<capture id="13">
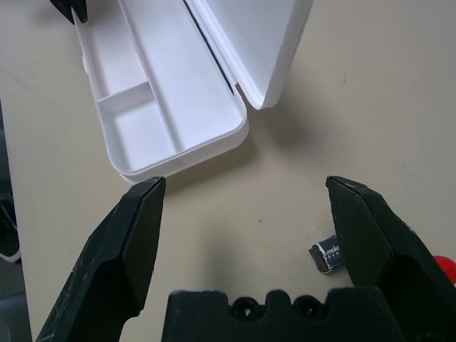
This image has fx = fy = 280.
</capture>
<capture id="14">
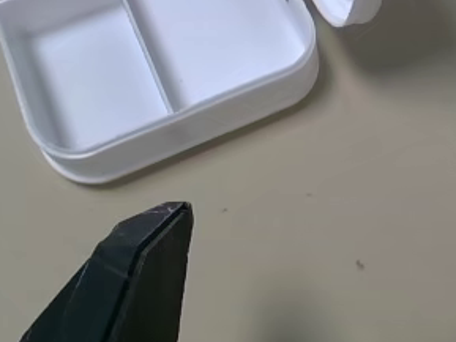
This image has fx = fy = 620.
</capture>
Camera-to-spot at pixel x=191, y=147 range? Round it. about 19 centimetres
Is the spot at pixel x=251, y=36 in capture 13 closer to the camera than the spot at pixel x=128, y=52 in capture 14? yes
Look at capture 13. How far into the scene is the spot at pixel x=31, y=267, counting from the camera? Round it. about 16 centimetres
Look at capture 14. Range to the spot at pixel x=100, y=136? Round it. about 19 centimetres
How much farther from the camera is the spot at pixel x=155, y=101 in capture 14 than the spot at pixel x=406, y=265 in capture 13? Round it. 12 centimetres
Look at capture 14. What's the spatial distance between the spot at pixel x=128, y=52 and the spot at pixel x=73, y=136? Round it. about 3 centimetres
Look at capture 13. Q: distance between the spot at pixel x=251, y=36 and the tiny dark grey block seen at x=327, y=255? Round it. about 13 centimetres
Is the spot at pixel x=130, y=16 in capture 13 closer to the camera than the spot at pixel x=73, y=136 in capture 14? no
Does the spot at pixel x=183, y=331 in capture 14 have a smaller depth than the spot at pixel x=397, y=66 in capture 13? yes
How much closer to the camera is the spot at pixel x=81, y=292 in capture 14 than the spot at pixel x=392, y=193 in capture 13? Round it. 8 centimetres
